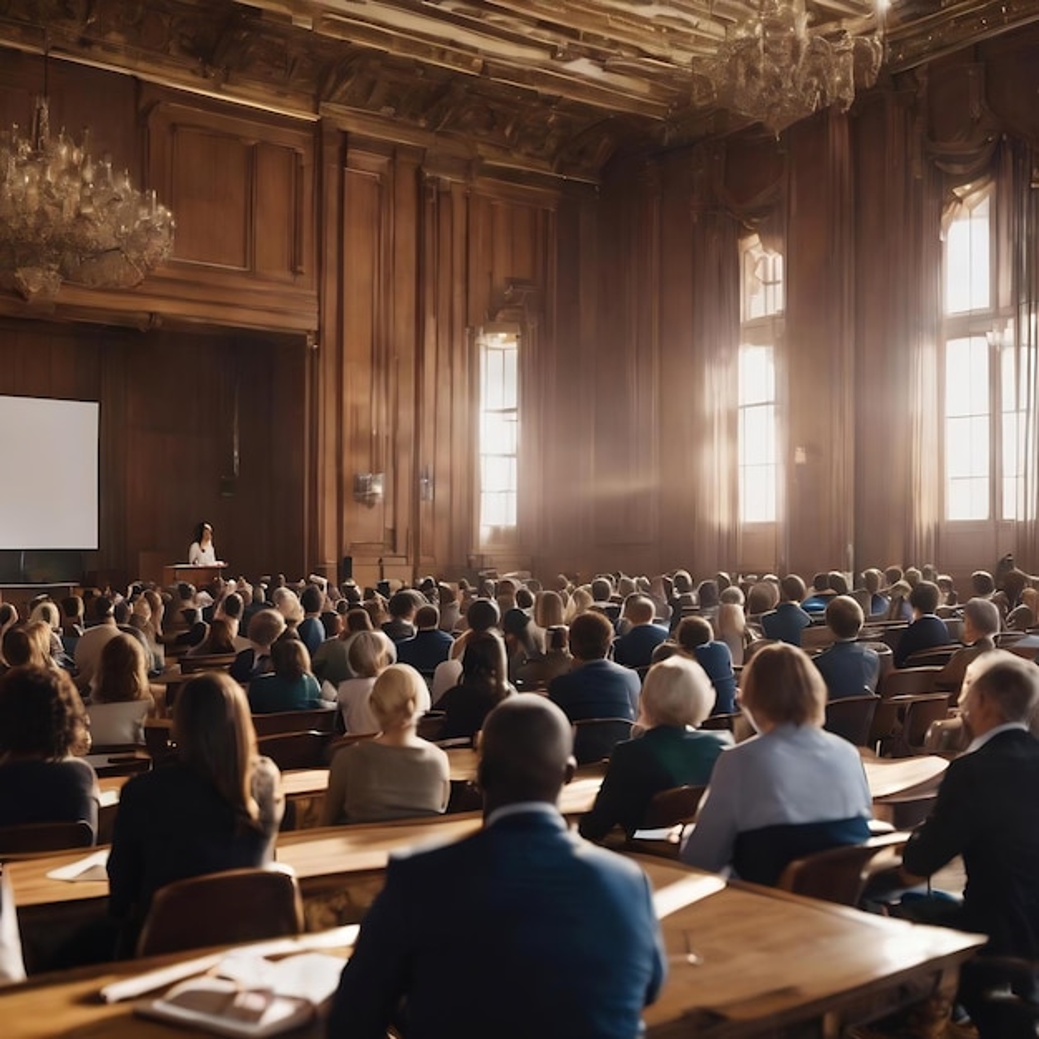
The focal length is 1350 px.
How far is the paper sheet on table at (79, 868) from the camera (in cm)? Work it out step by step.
Opposite edges: (46, 874), (106, 870)
Physical size ≈ 13.5 cm
Apparent size = √((106 − 46)² + (874 − 870)²) = 60 px
Depth = focal length × physical size ÷ apparent size = 1350 × 13.5 ÷ 60 = 303.8 cm
